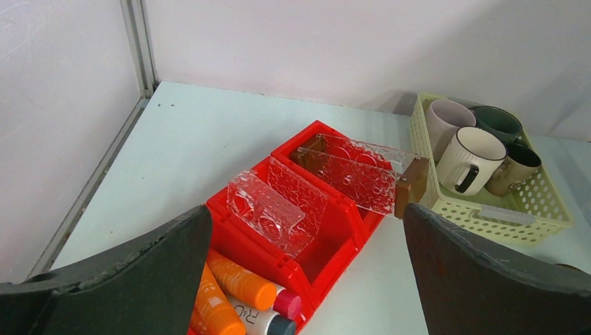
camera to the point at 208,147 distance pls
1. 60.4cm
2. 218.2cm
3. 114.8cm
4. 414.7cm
1.

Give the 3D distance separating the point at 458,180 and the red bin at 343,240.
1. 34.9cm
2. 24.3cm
2.

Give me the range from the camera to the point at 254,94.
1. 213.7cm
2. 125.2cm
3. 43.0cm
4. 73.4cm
4.

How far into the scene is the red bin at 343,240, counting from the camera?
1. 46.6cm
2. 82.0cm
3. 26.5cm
1.

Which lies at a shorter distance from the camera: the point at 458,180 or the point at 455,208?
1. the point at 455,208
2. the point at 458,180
1.

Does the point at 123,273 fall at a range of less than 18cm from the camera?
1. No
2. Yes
2.

